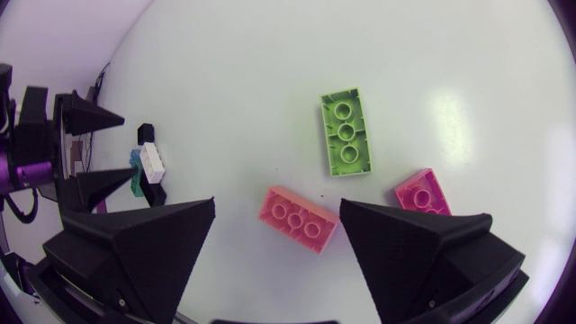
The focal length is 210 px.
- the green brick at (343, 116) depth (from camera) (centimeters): 14.8
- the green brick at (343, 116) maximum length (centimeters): 6.2
